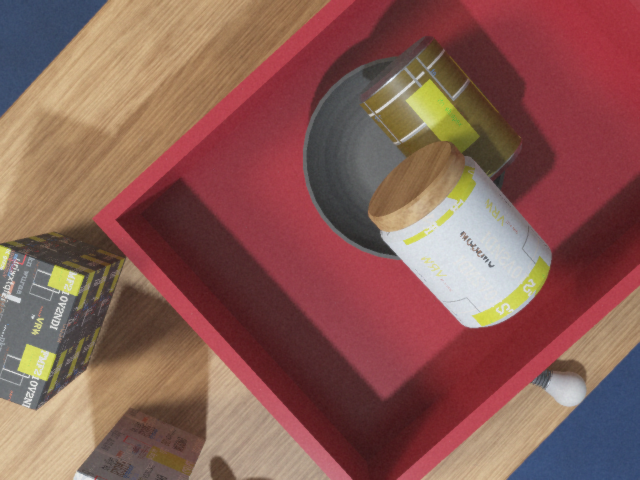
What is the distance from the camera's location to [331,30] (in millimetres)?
903

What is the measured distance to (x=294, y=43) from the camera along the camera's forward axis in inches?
33.58

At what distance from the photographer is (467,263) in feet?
2.67

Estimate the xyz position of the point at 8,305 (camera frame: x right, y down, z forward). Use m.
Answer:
(-0.212, 0.045, 0.814)

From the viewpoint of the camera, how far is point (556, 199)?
97.5 cm

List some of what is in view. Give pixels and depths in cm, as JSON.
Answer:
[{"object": "can", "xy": [438, 108], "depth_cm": 86.2}, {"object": "box", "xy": [50, 313], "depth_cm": 81.4}]

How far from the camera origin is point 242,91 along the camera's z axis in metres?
0.85

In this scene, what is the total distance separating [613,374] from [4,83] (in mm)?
989

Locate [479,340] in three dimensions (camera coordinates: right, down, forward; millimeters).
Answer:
(131, 82, 982)

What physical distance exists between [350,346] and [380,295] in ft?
0.16

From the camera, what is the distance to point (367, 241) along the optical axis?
948 millimetres

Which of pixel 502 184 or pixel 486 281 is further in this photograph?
pixel 502 184

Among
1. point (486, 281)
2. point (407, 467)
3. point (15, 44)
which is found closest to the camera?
point (486, 281)

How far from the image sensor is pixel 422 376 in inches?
38.74

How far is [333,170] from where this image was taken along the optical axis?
961 mm

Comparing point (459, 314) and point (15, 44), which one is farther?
point (15, 44)

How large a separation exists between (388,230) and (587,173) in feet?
0.76

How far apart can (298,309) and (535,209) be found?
0.689 ft
